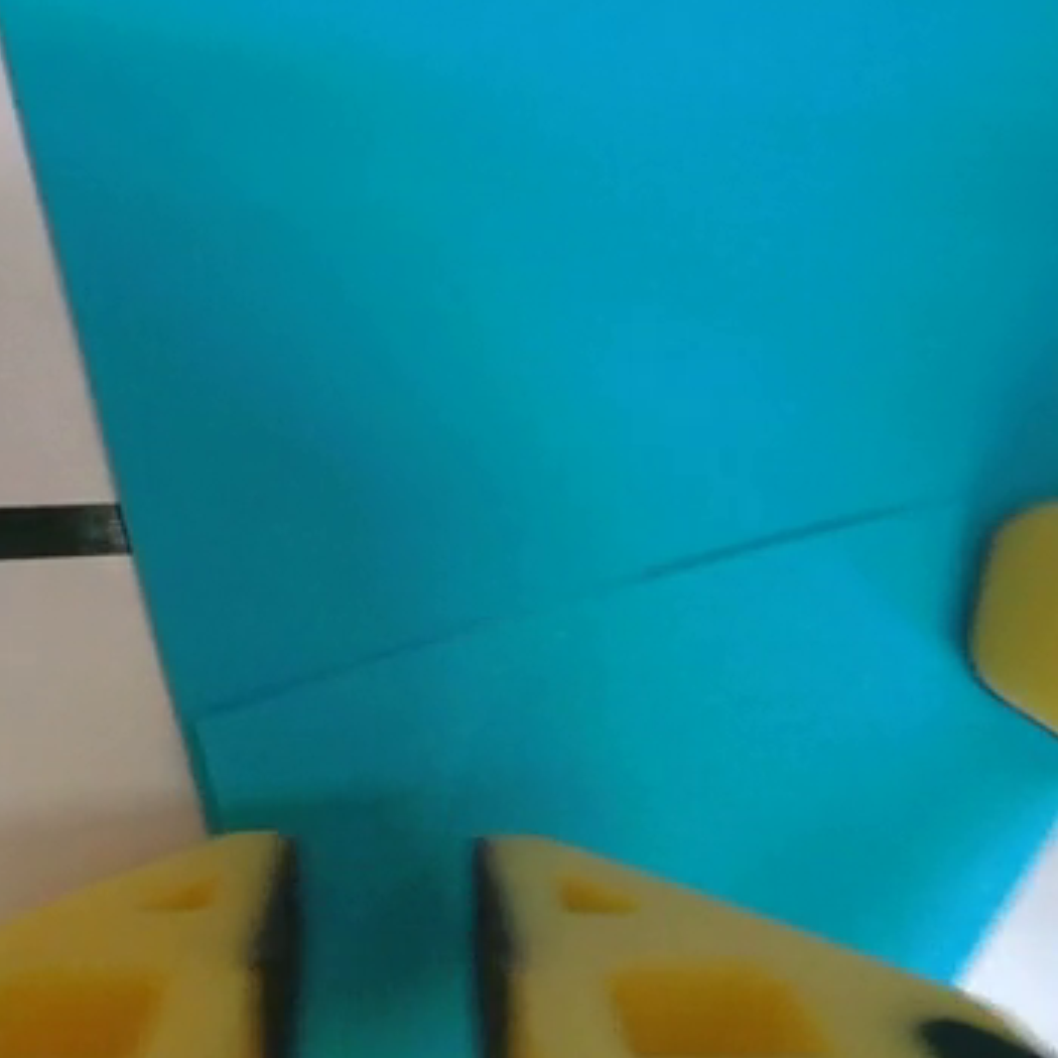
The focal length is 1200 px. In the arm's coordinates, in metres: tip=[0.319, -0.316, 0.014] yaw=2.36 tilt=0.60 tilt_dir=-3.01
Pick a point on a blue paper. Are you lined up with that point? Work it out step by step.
Blue paper: at (606, 152)
Going straight down, the gripper lands at: (356, 864)
Error right in the picture ≈ 0.024 m
Error up in the picture ≈ 0.061 m
Picture right, in the arm's axes = (cos(yaw), sin(yaw)) = (cos(2.36), sin(2.36)) = (-0.710, 0.704)
Picture up, in the arm's axes = (-sin(yaw), cos(yaw)) = (-0.704, -0.710)
Move = error right × picture right + error up × picture up = 0.024 × (-0.710, 0.704) + 0.061 × (-0.704, -0.710) = (-0.060, -0.026) m
Target = tip + move = (0.319, -0.316) + (-0.060, -0.026) = (0.259, -0.342) m
Distance to move = √((-0.060)² + (-0.026)²) = 0.065 m
Lined up (within 0.02 m)? 0.065 ≥ 0.02, so no
